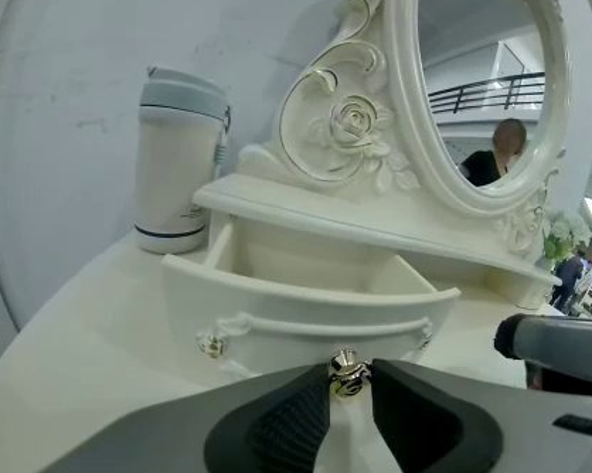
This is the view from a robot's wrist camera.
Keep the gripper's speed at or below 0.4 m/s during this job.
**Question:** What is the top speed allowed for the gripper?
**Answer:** The gripper may move at up to 0.4 m/s.

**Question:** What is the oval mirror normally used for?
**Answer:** It is used for looking at your reflection, such as when grooming or doing make-up.

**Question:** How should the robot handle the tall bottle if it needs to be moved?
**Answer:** Grip it firmly around the body and keep it upright so it doesn't tip or spill.

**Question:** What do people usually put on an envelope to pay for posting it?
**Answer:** A postage stamp

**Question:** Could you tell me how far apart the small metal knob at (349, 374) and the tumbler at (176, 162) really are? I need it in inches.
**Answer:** around 8.9 inches

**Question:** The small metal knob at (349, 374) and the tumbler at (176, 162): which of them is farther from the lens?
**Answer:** the tumbler

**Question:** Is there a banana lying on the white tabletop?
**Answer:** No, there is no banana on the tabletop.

